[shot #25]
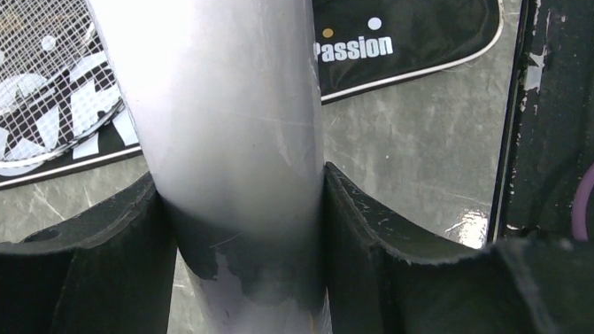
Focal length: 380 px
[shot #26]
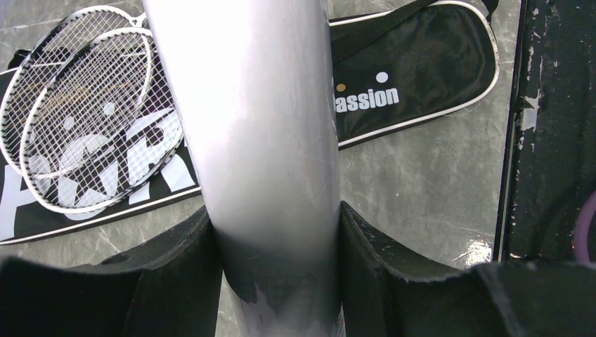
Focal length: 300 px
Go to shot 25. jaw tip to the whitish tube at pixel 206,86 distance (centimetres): 7
